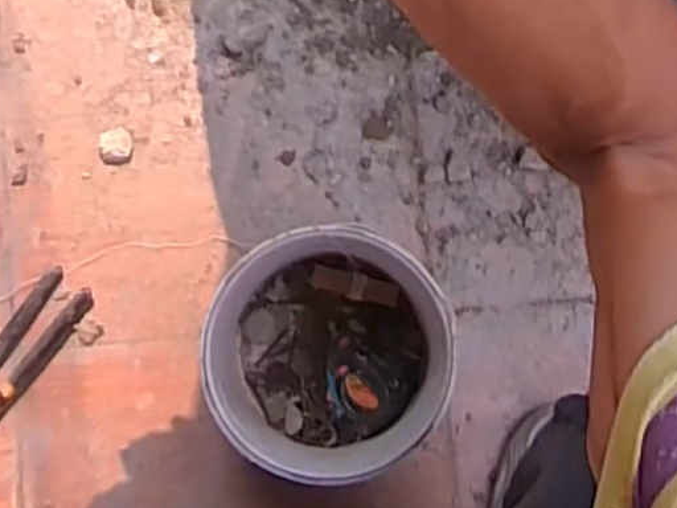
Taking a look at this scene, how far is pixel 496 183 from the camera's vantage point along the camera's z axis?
2.753ft

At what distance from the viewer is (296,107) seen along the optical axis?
2.760ft

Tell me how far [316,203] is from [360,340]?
14.8cm

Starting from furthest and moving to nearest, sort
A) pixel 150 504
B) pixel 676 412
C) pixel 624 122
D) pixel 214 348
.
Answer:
pixel 150 504, pixel 214 348, pixel 624 122, pixel 676 412

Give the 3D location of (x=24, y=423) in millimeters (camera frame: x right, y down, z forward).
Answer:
(-292, 158, 794)

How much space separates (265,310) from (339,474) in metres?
0.22

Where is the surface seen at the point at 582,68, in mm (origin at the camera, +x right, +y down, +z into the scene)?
(92, -70, 331)

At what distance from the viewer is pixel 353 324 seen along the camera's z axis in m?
0.79

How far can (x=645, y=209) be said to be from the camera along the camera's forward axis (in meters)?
0.34

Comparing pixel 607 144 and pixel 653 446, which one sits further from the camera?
pixel 607 144

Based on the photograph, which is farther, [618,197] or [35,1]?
[35,1]

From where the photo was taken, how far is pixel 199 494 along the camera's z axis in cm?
78.8

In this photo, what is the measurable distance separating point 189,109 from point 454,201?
0.891ft

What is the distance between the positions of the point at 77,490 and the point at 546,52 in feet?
2.08

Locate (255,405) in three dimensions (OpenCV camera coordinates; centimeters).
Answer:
(-7.7, 14.0, 79.8)

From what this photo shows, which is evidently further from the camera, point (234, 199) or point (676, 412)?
point (234, 199)

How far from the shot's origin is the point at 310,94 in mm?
841

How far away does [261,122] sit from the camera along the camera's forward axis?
84.2cm

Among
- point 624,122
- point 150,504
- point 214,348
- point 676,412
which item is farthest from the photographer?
point 150,504

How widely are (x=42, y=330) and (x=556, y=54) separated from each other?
0.61m

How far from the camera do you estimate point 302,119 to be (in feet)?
2.76

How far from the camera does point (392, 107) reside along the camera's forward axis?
2.765 feet

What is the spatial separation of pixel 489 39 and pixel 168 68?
23.03 inches
